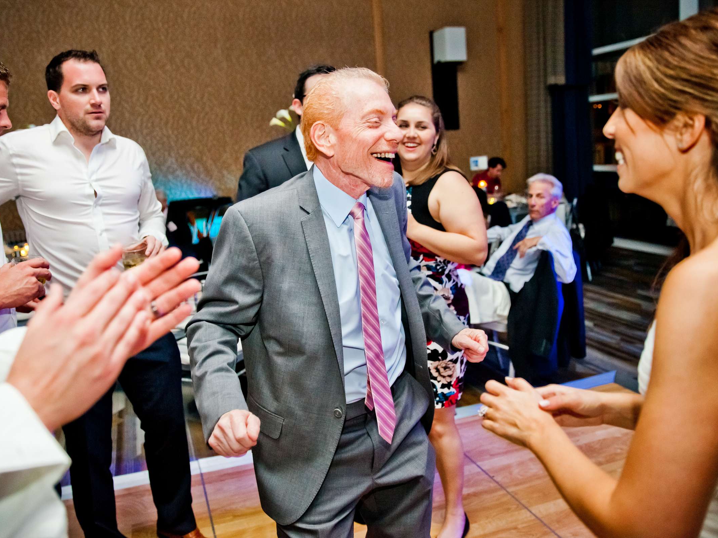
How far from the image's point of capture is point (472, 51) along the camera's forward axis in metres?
6.91

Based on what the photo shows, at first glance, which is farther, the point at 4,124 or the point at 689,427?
the point at 4,124

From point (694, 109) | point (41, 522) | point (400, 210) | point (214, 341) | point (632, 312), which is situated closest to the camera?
point (41, 522)

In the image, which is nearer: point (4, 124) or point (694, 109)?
point (694, 109)

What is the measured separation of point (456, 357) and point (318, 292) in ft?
3.39

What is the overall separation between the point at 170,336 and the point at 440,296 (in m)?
1.15

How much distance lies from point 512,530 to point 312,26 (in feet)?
17.4

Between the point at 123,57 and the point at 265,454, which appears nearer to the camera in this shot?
the point at 265,454

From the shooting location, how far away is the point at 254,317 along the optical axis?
152 cm

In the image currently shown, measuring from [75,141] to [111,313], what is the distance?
2078 millimetres

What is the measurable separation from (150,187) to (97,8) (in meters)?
3.58

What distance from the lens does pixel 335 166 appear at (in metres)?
1.60

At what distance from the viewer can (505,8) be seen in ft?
23.0

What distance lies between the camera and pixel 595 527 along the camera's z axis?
946mm

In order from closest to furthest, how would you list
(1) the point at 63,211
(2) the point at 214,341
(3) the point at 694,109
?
(3) the point at 694,109, (2) the point at 214,341, (1) the point at 63,211

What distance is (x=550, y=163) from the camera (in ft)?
23.6

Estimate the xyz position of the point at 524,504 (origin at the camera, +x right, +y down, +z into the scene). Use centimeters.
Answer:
(72, 102, 257)

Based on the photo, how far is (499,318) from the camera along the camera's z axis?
12.5 ft

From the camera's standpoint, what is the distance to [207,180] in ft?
19.5

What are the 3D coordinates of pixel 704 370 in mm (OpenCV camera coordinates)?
(475, 140, 821)

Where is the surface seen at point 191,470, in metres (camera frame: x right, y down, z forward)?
(-0.82, 0.99, 2.90)

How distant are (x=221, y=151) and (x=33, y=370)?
18.1 feet

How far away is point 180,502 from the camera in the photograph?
236cm
